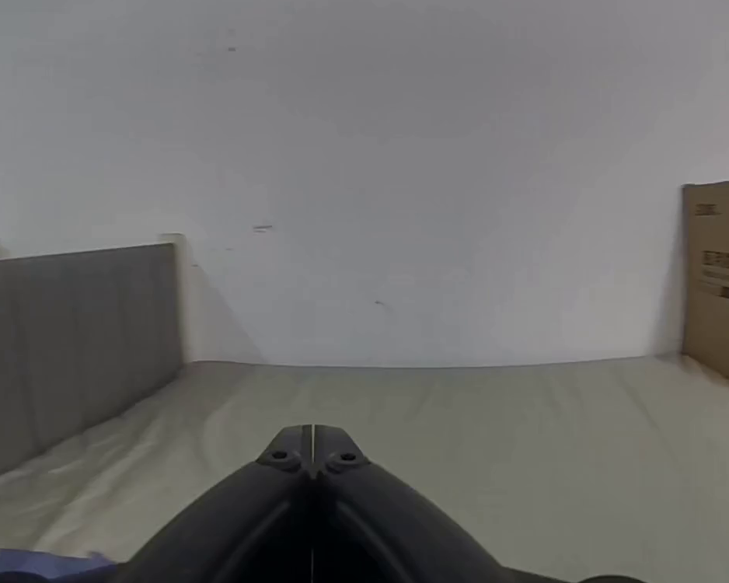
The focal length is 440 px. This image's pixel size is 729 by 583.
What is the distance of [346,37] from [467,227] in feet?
2.105

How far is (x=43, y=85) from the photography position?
1.211 meters

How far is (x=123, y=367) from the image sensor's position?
0.909m

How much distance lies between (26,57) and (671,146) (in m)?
2.298

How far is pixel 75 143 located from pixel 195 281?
67.0cm

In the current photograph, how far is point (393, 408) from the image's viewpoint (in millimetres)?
946

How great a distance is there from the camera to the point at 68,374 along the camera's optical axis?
0.720 meters

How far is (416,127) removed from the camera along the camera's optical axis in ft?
3.773

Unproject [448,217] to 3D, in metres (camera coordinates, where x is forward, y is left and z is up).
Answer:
(1.181, -0.232, 0.198)

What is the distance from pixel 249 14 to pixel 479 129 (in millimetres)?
773

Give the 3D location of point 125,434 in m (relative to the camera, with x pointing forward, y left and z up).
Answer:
(0.759, 0.458, -0.295)

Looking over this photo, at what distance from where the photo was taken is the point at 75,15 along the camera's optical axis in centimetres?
115.8

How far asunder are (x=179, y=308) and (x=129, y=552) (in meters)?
0.862

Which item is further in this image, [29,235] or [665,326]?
[29,235]

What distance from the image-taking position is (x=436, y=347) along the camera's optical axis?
4.060ft

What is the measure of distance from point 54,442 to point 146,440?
7.16 inches

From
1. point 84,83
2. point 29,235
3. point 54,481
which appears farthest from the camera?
point 29,235

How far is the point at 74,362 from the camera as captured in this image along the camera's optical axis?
2.436ft

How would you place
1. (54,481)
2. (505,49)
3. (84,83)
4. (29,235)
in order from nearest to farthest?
(54,481)
(505,49)
(84,83)
(29,235)

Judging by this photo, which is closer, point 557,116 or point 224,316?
point 557,116

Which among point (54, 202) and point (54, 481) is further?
point (54, 202)

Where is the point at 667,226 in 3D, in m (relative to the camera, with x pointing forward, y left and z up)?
(1.126, -0.915, 0.165)

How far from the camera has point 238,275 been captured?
4.131 ft
